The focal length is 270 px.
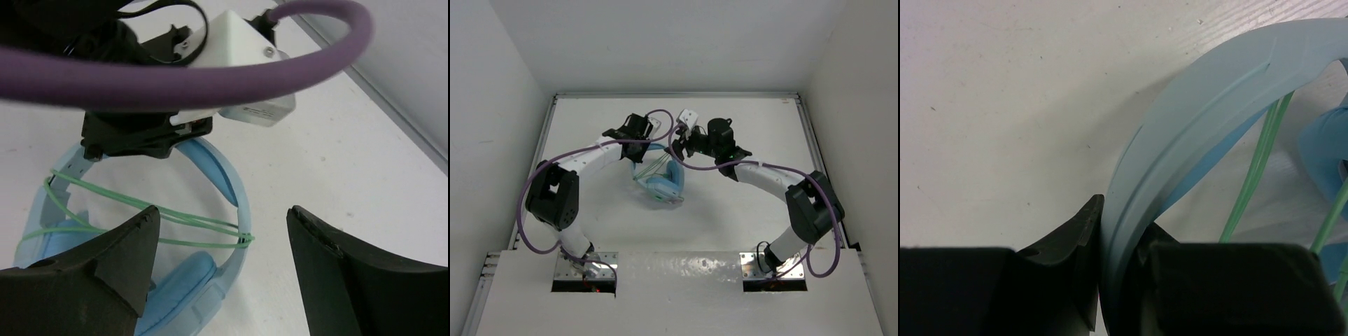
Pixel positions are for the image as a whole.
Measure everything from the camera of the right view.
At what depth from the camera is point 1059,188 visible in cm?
25.1

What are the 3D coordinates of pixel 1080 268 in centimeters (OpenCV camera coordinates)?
(-1.2, 2.5, 7.2)

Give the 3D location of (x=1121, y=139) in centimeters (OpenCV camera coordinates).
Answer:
(-0.3, -2.6, 22.4)

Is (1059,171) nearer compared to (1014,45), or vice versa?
(1014,45)

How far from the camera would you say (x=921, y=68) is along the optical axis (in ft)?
0.768

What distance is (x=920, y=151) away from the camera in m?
0.265

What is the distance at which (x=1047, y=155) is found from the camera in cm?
24.2

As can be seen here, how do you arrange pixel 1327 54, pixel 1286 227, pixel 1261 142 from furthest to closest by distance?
pixel 1286 227
pixel 1261 142
pixel 1327 54

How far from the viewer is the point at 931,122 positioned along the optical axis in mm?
251

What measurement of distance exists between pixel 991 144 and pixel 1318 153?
9.82 inches

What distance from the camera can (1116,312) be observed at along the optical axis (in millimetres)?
89

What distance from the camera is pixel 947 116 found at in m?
0.246

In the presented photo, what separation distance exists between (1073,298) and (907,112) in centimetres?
28.1

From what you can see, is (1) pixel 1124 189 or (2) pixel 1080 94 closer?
(1) pixel 1124 189

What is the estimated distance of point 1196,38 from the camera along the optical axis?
0.189 meters

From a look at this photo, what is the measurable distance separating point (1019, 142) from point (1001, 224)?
93 millimetres

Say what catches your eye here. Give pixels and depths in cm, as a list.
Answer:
- headband (1195,119): 7.5 cm

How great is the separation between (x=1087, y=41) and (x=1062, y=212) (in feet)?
0.492
